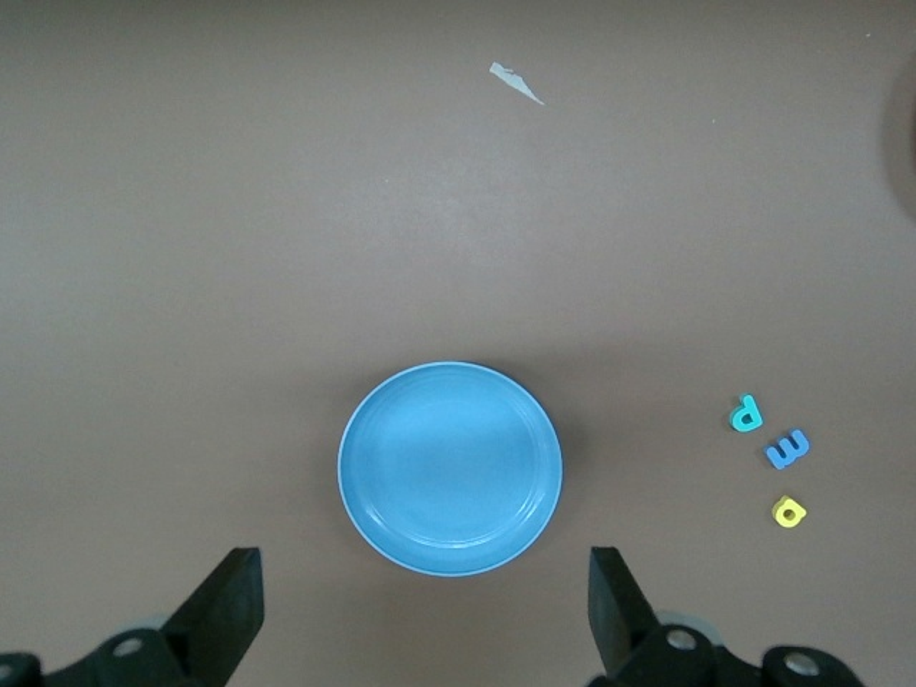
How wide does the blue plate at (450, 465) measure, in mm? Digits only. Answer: 197
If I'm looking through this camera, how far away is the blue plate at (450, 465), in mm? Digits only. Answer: 506
